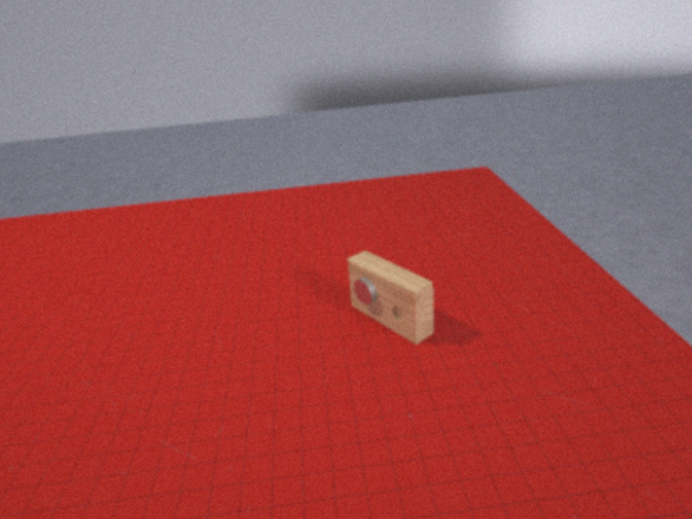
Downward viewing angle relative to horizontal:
29 degrees
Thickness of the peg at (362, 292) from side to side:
0.02 m
